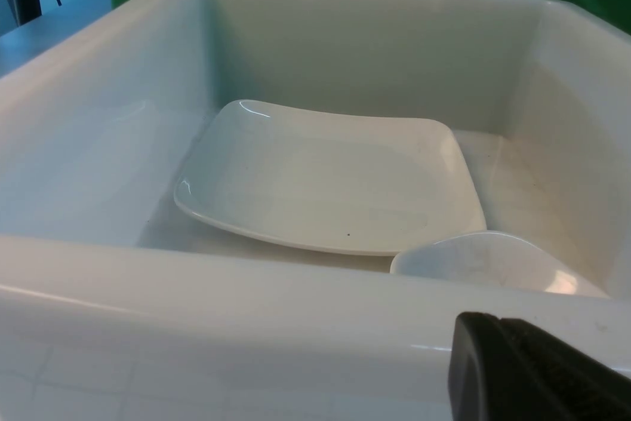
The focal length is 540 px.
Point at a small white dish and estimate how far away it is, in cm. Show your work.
Pixel: (344, 184)
Edges: (185, 164), (477, 196)
Span in pixels = √((477 − 185)² + (196 − 164)²) = 294 px
True span ≈ 26.2 cm
Distance from the camera = focal length × true span ÷ span in pixels = 540 × 26.2 ÷ 294 = 48.1 cm
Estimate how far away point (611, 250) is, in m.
0.37
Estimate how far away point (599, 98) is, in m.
0.41
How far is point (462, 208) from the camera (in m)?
0.46
